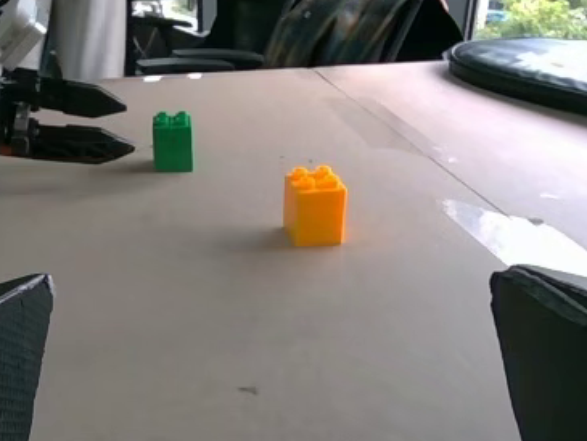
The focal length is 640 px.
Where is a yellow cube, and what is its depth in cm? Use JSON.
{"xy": [314, 192], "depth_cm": 37.3}
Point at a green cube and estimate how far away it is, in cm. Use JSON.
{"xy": [171, 131], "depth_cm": 48.7}
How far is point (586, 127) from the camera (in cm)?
58.4
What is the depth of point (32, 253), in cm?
39.0
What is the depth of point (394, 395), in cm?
26.7
